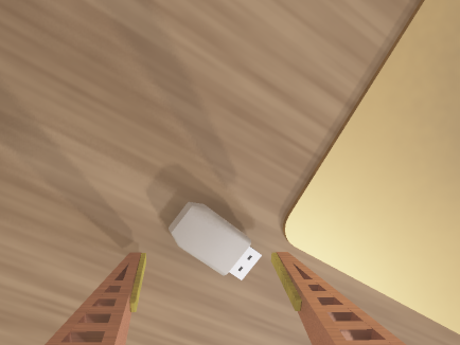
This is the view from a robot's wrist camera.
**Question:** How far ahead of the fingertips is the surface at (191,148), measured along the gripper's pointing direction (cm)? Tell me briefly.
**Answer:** About 1.0 centimeters.

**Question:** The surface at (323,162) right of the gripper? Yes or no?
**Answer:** Yes

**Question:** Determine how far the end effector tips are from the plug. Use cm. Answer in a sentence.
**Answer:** That's about 0.7 centimeters.

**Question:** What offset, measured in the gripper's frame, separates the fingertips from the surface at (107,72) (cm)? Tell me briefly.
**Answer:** 3.7 centimeters left, 7.0 centimeters up and 0.6 centimeters forward.

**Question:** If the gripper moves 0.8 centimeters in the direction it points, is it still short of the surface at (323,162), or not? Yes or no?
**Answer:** Yes

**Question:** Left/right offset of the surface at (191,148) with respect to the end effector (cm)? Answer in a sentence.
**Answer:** It comes to 0.7 centimeters left.

